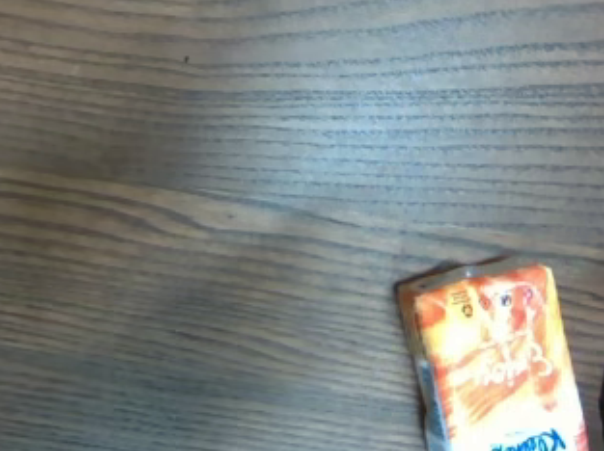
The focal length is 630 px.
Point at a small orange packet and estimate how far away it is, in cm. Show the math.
Pixel: (479, 309)
Edge pixels: (422, 391), (570, 361)
Size in the image = √((570 − 422)² + (391 − 361)²) = 151 px
Real size ≈ 5.2 cm
Depth = focal length × real size / size in the image = 630 × 5.2 / 151 = 21.7 cm
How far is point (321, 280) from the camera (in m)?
0.250
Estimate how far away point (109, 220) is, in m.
0.250
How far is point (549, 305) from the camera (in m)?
0.221
